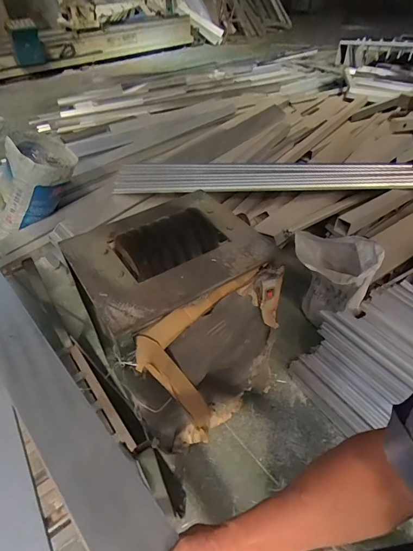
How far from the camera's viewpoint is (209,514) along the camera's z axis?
125.4 centimetres

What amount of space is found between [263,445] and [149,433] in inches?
18.21

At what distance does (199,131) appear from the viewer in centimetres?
260.7

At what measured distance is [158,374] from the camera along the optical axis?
37.13 inches

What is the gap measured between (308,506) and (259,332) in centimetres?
85.3

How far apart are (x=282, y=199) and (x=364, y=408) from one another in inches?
46.56

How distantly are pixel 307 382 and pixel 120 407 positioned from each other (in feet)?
2.58

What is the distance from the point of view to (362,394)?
1357 mm

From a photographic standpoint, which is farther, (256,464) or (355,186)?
(355,186)

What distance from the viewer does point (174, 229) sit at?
1.07 meters

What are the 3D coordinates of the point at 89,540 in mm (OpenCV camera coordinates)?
(-176, 400, 533)

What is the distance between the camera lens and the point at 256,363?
55.60 inches

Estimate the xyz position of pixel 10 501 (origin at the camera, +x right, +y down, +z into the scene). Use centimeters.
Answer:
(-40.9, 47.2, 73.7)

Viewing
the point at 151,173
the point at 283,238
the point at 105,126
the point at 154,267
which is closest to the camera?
the point at 154,267

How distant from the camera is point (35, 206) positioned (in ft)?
6.57

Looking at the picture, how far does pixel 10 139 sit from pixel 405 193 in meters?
2.06

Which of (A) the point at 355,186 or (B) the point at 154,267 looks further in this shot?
(A) the point at 355,186

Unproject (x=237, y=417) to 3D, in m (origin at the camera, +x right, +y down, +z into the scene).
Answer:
(0.130, 0.590, 1.466)

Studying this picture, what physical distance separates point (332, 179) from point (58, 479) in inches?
72.58

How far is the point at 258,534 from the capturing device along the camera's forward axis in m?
0.47

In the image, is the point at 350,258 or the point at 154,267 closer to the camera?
the point at 154,267

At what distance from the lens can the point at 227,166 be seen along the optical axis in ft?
6.63

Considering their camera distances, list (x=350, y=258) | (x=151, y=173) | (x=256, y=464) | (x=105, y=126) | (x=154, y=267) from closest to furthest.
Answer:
(x=154, y=267), (x=256, y=464), (x=350, y=258), (x=151, y=173), (x=105, y=126)
